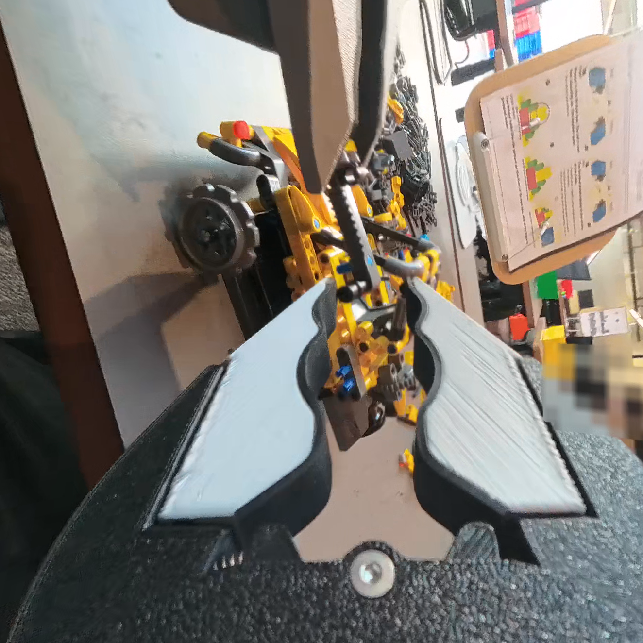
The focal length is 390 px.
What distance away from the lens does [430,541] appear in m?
0.409

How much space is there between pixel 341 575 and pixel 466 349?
0.062m

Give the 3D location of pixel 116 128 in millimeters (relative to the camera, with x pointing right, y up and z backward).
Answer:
(-80, 78, -173)

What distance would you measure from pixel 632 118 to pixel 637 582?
29.81 inches

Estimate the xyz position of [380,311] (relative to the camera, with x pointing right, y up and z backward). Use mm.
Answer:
(34, 6, -207)

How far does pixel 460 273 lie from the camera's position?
66.0 cm

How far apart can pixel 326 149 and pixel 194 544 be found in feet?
0.357

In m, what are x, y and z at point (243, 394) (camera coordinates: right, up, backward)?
(-0.016, -0.016, -0.089)

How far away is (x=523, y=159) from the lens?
561 millimetres

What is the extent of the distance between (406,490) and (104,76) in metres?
0.373

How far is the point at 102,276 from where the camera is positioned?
6.39 inches

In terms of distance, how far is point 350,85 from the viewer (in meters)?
0.116

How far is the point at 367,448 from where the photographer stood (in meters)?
0.319

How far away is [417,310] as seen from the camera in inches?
4.83

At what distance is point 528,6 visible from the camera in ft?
7.209

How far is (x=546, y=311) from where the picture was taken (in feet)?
12.384

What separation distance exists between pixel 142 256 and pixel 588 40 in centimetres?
64.4
